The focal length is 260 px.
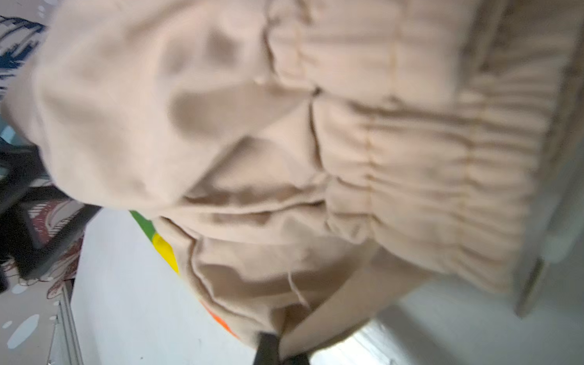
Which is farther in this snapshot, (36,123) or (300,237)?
(36,123)

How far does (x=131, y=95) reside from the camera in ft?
0.275

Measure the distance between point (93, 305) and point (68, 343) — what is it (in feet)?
0.459

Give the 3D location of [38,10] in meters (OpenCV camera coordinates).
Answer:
(-0.339, -0.214, 0.337)

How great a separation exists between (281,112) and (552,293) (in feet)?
0.295

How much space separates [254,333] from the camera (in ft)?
0.311

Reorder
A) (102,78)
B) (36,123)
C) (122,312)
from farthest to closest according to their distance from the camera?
(122,312) > (36,123) > (102,78)

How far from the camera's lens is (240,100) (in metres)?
0.068

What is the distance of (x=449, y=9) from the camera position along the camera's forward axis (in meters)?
0.047

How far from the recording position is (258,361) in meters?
0.073

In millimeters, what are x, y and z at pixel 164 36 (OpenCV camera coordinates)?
(-35, -38, 72)

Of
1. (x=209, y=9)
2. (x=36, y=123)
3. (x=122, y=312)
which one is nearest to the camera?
(x=209, y=9)

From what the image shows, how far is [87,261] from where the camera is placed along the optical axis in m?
0.384

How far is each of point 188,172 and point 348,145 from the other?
0.164 feet

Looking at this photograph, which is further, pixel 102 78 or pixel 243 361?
pixel 243 361

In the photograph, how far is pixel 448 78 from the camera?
0.050 meters

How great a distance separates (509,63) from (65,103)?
0.431ft

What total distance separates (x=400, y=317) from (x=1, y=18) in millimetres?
522

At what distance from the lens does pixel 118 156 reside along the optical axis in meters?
0.095

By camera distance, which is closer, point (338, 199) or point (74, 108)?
point (338, 199)

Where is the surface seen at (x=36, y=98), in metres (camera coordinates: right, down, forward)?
(-0.099, -0.030, 0.098)

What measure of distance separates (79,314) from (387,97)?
522 mm

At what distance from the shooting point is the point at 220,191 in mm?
91
